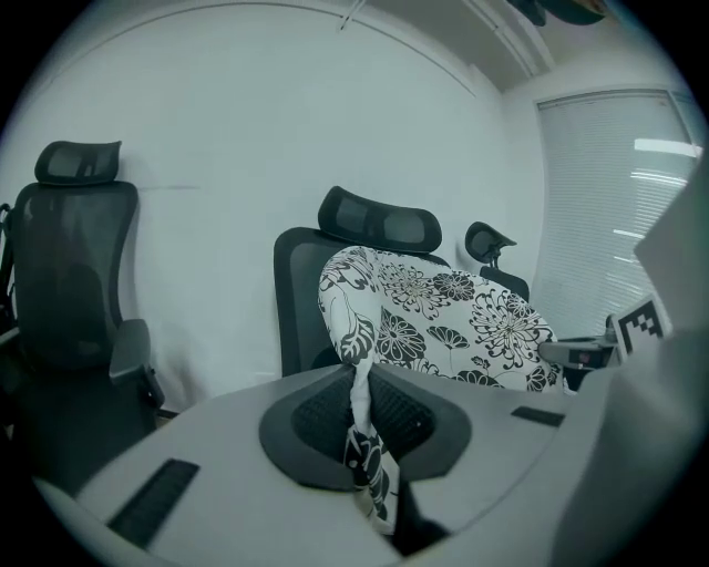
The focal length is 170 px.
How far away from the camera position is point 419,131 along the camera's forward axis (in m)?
0.295

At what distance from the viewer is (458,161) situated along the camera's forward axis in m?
0.333

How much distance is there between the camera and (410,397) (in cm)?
6.4

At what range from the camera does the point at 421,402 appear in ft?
0.195
